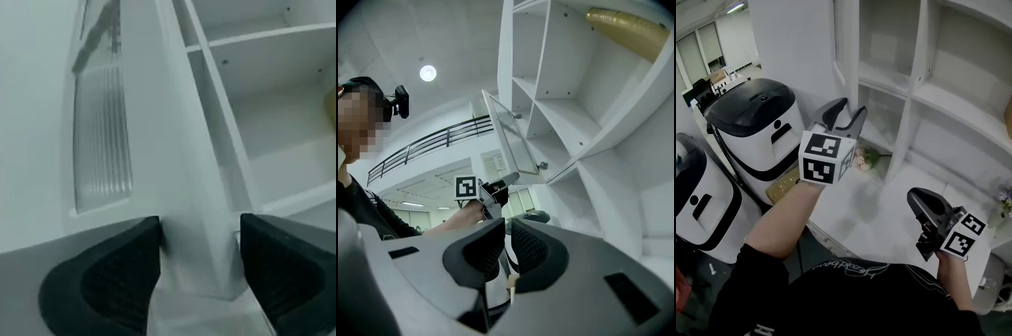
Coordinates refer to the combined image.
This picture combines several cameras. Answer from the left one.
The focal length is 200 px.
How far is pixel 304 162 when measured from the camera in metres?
0.485

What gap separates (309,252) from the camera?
0.166 feet

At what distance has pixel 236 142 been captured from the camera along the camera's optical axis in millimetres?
299

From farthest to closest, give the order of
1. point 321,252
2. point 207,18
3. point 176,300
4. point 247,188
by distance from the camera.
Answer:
point 207,18 > point 176,300 > point 247,188 > point 321,252

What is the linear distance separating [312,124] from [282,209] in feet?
1.256

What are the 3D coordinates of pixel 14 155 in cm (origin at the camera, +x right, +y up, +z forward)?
(-59.5, 2.1, 71.3)

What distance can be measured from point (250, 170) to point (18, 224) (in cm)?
77.7

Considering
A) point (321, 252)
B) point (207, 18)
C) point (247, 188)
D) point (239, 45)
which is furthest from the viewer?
point (207, 18)

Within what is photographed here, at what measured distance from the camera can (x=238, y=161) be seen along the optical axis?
302mm

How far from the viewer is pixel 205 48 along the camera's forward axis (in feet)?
1.111

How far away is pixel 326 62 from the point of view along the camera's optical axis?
1.377ft

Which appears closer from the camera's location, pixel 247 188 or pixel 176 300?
pixel 247 188

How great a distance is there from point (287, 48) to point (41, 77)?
0.926 meters

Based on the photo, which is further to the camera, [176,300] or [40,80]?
[40,80]

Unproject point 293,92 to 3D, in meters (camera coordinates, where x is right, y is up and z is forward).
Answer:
(0.381, 0.218, 0.514)

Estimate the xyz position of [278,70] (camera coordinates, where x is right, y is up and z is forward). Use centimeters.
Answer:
(28.8, 24.6, 43.8)

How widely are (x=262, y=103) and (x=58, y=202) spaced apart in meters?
0.701

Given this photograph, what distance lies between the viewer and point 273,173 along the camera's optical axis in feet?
1.647

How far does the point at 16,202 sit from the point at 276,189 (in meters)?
0.844

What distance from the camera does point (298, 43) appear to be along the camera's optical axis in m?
0.341

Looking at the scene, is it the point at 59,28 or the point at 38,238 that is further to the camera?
the point at 59,28

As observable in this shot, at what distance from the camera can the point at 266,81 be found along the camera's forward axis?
48.3 cm

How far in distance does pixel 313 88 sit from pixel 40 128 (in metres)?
0.963
